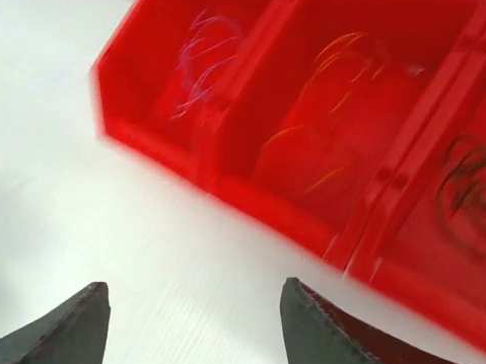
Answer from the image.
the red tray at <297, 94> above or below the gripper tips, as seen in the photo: above
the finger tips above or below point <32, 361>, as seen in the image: above
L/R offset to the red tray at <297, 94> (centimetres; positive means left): -8
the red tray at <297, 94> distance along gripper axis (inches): 9
